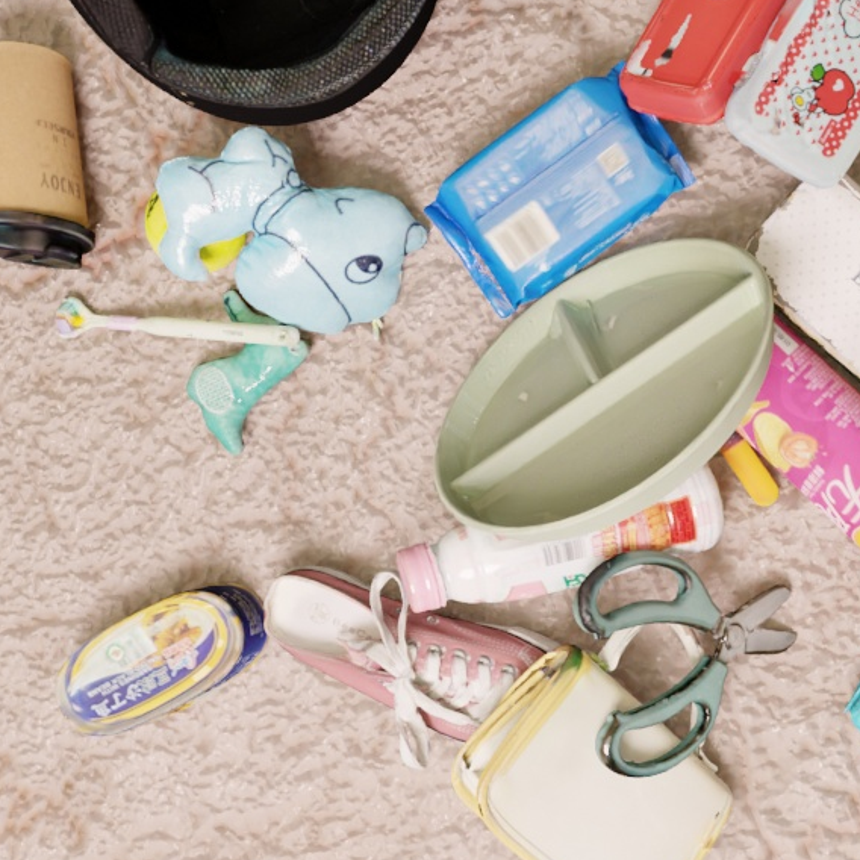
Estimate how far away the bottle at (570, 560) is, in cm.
85.1
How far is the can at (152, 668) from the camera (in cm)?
95.0
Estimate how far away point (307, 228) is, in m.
0.86
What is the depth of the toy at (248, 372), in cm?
93.5
